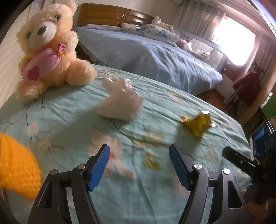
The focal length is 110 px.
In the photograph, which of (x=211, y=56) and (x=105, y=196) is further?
(x=211, y=56)

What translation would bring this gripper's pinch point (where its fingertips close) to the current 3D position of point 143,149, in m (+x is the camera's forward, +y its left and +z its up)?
(0.019, -0.006, -0.010)

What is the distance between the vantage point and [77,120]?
0.148m

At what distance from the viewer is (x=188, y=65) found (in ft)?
1.548

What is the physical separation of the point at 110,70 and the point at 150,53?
0.179 meters

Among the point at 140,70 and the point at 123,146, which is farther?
the point at 140,70

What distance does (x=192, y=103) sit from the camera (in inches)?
10.90

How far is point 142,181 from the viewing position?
119 mm

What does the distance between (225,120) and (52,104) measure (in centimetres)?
48.6

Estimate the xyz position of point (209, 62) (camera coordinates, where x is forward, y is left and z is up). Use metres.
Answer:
(1.444, -1.262, 0.989)

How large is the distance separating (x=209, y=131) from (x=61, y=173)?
282 millimetres

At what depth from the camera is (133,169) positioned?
0.127m

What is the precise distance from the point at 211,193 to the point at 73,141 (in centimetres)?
23.5

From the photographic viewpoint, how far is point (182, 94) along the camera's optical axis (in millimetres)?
294

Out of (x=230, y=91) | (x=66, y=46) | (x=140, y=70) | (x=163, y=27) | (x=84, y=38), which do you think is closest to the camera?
(x=66, y=46)

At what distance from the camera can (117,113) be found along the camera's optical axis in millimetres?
159

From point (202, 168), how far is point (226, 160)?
202mm

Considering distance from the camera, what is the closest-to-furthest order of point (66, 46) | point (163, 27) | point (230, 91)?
point (66, 46) → point (163, 27) → point (230, 91)

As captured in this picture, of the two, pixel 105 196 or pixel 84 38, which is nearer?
pixel 105 196

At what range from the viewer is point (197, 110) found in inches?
10.27

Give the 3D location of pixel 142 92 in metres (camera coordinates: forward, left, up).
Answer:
(0.241, -0.008, 0.059)

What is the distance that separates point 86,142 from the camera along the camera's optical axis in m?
0.131

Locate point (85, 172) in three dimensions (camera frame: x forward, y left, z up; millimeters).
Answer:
(67, 40, -41)

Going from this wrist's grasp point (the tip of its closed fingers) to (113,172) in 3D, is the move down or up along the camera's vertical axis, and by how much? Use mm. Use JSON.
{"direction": "down", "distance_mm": 31}

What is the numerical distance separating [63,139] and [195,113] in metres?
0.286

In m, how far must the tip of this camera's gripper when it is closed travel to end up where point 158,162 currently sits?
0.040

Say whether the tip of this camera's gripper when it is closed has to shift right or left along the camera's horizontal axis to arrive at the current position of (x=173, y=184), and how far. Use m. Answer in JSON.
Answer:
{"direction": "right", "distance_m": 0.047}
